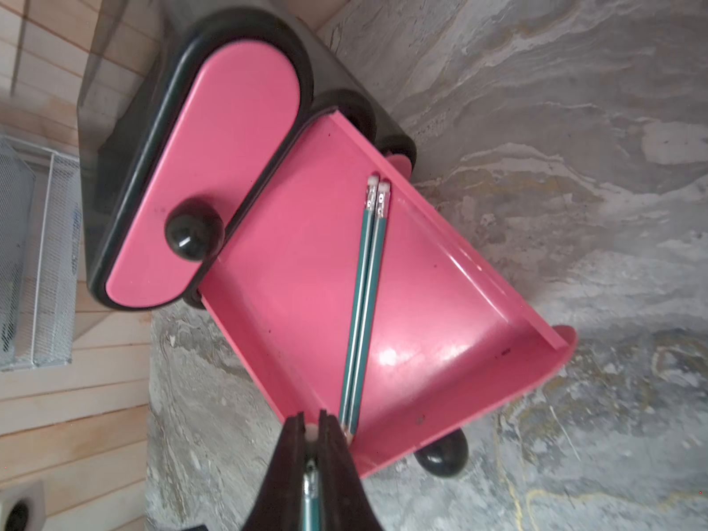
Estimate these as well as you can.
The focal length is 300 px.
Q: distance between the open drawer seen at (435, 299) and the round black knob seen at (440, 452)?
7.8 cm.
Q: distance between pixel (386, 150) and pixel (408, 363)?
13.3 cm.
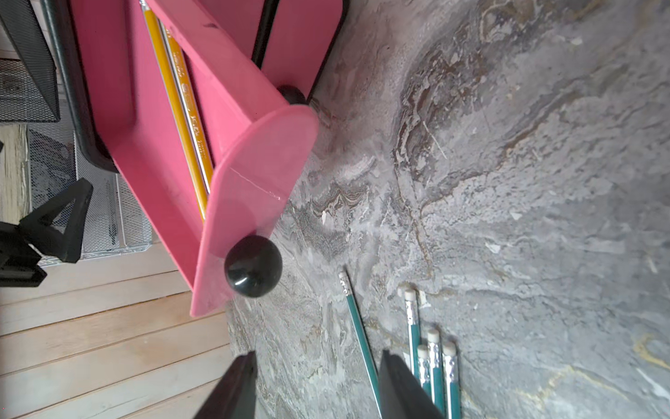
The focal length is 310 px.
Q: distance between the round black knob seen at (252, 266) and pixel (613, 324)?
15.1 cm.
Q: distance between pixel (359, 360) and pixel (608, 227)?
20.7 cm.
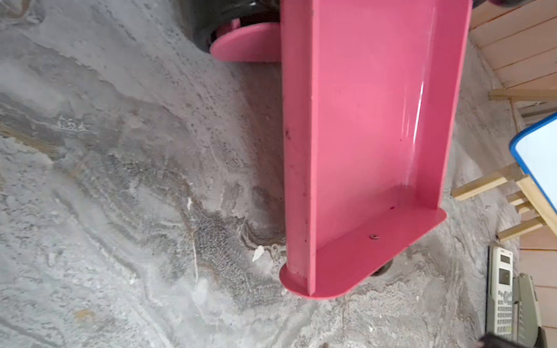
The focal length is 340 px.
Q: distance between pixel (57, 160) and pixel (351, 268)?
17.5 cm.
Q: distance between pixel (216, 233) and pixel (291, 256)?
5.1 cm.
